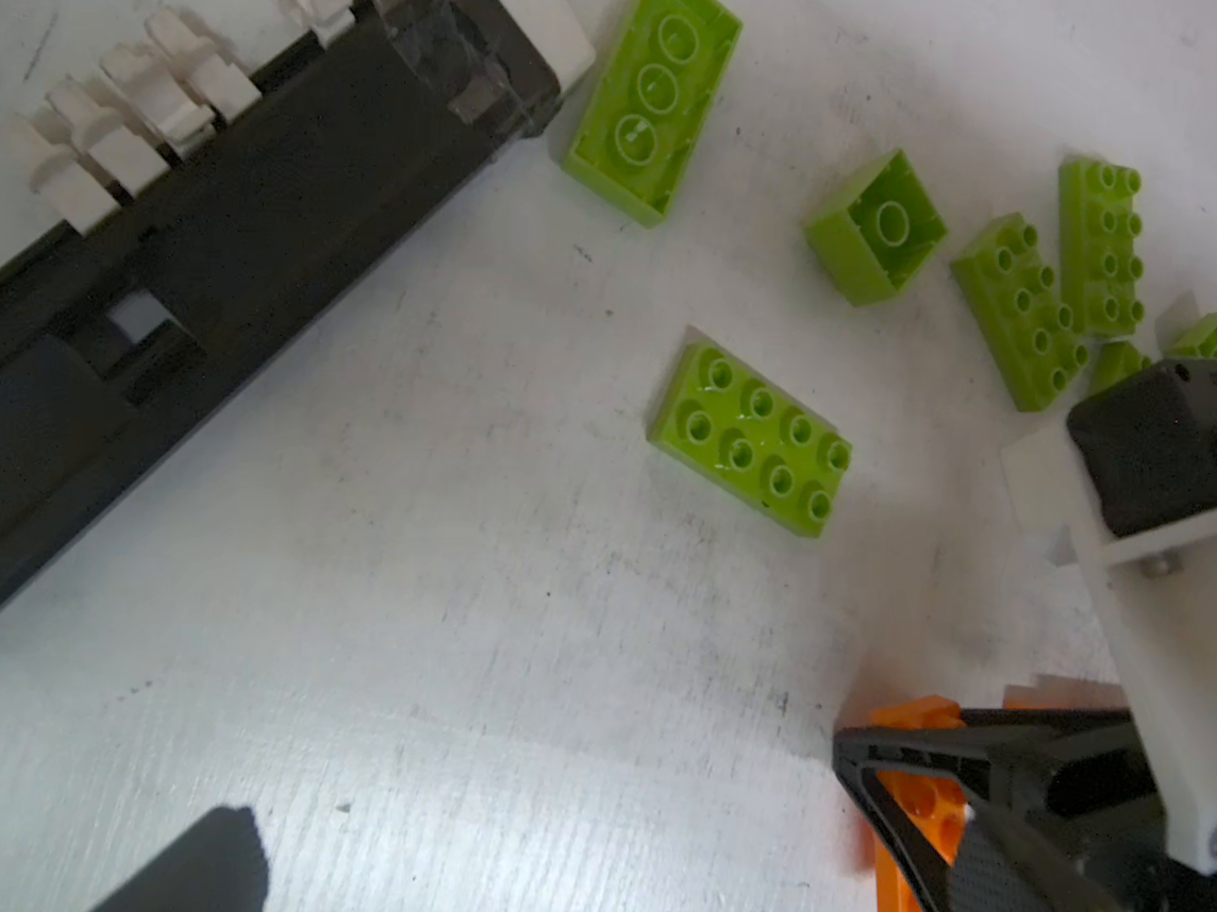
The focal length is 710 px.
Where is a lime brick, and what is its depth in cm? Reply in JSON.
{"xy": [731, 428], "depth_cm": 20.9}
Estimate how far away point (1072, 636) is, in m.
0.282
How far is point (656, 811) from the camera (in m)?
0.209
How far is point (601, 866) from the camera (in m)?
0.202
